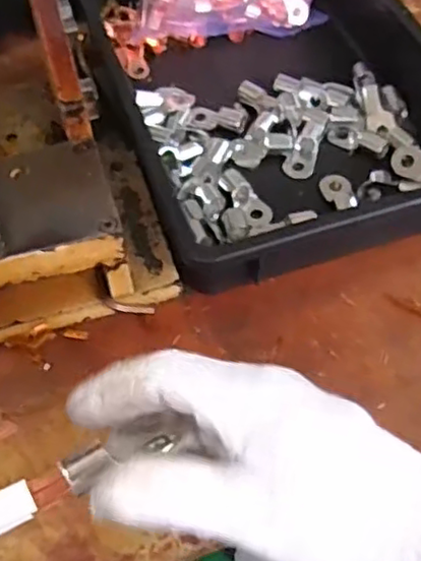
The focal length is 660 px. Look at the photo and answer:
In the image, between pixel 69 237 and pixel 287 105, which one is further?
pixel 287 105

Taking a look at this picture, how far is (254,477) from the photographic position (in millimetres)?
241

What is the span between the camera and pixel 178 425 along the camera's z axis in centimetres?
29.8

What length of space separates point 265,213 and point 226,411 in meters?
0.28

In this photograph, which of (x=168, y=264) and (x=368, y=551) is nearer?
(x=368, y=551)

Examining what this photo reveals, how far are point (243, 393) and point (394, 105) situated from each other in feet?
1.29

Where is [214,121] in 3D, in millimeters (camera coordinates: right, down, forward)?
(2, -132, 572)

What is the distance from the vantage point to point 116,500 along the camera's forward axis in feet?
0.78

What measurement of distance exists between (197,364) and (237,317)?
19.8cm

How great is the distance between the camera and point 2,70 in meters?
0.65

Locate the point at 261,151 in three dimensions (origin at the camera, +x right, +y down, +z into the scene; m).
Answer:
(0.041, -0.103, 0.552)

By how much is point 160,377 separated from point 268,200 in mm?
281

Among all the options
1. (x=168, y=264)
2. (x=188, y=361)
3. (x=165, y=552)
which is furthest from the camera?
(x=168, y=264)

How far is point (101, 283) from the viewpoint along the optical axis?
18.01 inches

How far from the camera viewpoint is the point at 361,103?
569 millimetres

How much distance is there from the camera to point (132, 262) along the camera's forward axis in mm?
476

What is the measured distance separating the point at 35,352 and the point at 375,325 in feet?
0.77

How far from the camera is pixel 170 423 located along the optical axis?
0.975 feet

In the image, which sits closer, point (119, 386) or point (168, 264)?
point (119, 386)

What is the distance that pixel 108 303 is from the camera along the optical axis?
458mm

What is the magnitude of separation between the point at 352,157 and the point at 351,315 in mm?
150

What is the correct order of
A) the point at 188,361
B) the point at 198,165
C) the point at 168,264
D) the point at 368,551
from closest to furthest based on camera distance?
the point at 368,551 → the point at 188,361 → the point at 168,264 → the point at 198,165

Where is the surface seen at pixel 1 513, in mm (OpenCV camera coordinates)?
(-82, 92, 252)
